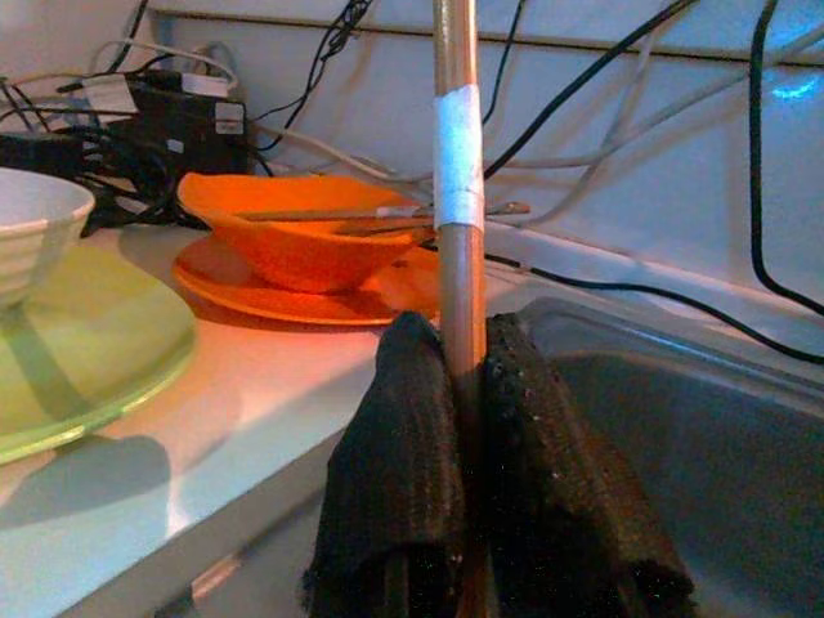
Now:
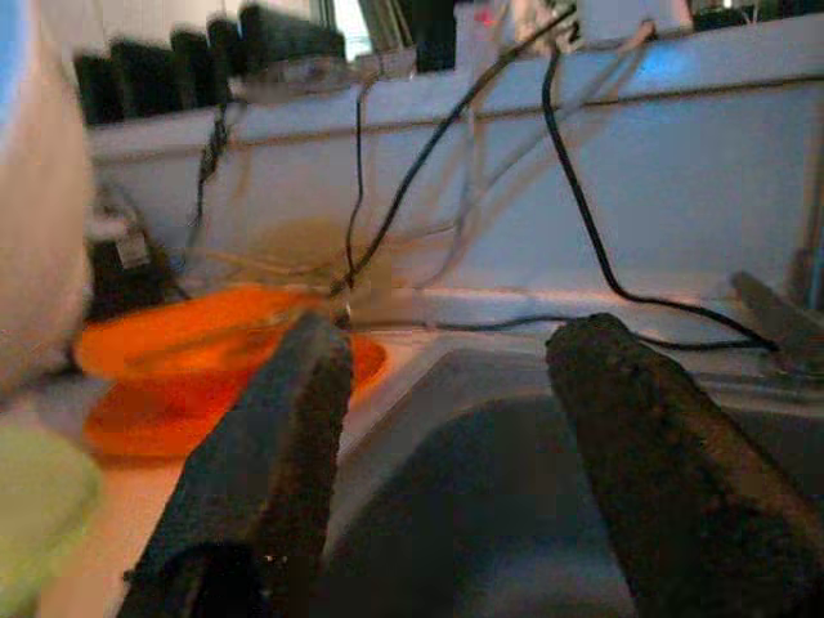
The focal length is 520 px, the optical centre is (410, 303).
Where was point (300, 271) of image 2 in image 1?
[399, 178]
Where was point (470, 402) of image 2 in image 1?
[566, 349]
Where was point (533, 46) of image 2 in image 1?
out of view
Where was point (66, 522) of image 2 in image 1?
[163, 350]
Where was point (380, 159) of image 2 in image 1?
[520, 77]
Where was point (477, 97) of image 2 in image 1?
[658, 28]
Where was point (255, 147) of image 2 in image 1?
[383, 36]
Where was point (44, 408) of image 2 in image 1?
[127, 244]
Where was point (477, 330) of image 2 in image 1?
[570, 283]
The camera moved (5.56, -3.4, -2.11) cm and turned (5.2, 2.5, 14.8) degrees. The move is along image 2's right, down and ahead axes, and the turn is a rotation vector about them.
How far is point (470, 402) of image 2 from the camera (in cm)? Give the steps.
In image 1: (566, 349)
Lens distortion: small
Corrected for the turn = (566, 349) rotated by (-5.2, -2.5, -14.8) degrees = (556, 357)
Disparity in x = 556 - 470 = 86 px
Pixels from centre = 556 - 410 = 146 px
Depth = (focal length × move right - pixels from centre × move ahead) / disparity = (520 × 5.56 - 146 × (-2.11)) / 86 = (2891.2 - (-308.06)) / 86 = 3199.26 / 86 = 37.2 cm
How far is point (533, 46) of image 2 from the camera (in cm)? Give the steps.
In image 1: out of view, so can't triangulate
Estimated depth ≈ 40.8 cm
